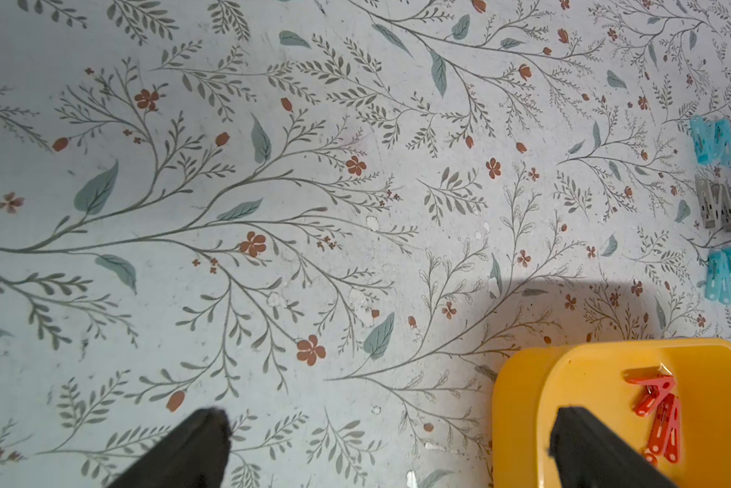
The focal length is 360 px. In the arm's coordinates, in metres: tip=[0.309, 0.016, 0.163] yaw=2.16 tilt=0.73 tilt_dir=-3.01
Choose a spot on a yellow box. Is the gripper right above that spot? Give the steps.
Yellow box: at (546, 379)
Spot straight below the gripper: (311, 341)
Offset right in the image ≈ 0.143 m
Offset up in the image ≈ -0.021 m
Image right, in the arm's axes = (cos(yaw), sin(yaw)) = (cos(2.16), sin(2.16)) = (-0.556, 0.831)
Image up, in the arm's axes = (-sin(yaw), cos(yaw)) = (-0.831, -0.556)
Move = offset right * image right + offset up * image up = 0.143 * (-0.556, 0.831) + (-0.021) * (-0.831, -0.556) = (-0.062, 0.131) m
Target = tip + move = (0.309, 0.016) + (-0.062, 0.131) = (0.247, 0.147) m
Distance to move = sqrt((-0.062)^2 + 0.131^2) = 0.145 m
Lined up (within 0.02 m)? 0.145 >= 0.02, so no
